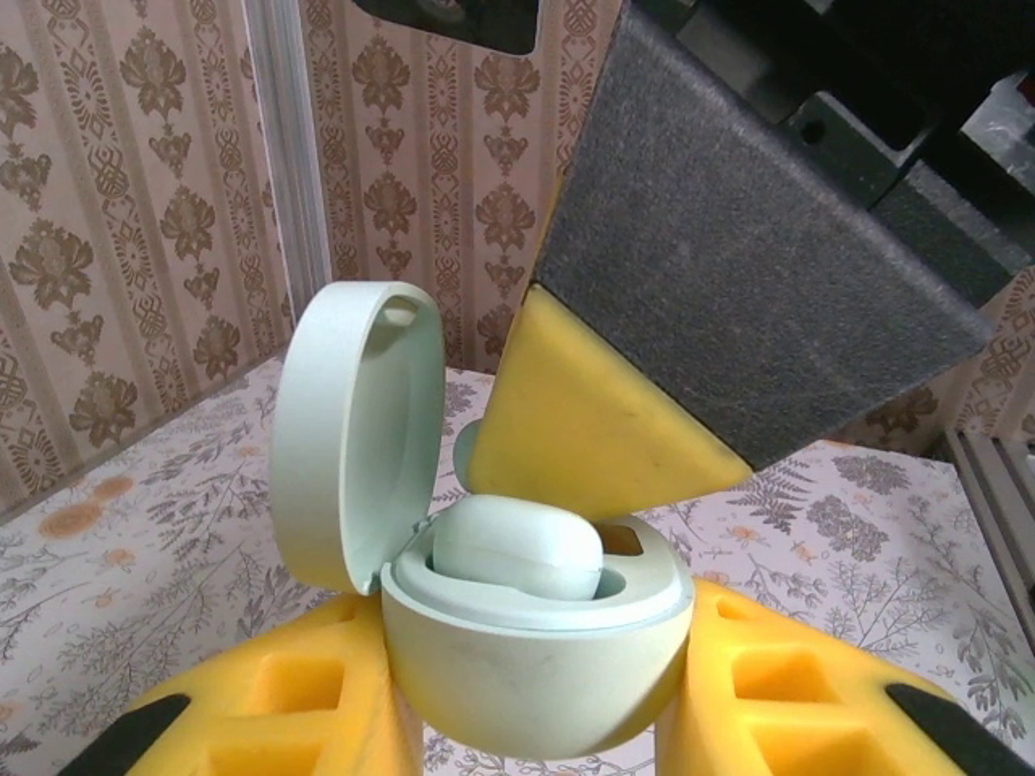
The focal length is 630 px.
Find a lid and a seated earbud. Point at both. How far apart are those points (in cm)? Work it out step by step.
Lid: pixel (340, 427), depth: about 6.2 cm
Seated earbud: pixel (540, 550), depth: about 7.5 cm
Gap in the image plane: about 2.5 cm
Depth gap = 7.5 - 6.2 = 1.3 cm
Straight-line distance = sqrt(gap in the image plane^2 + depth gap^2) = sqrt(2.5^2 + 1.3^2) = 2.8 cm
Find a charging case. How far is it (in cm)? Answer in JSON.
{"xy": [519, 674], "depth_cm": 6.8}
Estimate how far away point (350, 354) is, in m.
0.066
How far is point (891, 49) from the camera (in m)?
0.075
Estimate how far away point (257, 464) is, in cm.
54.3
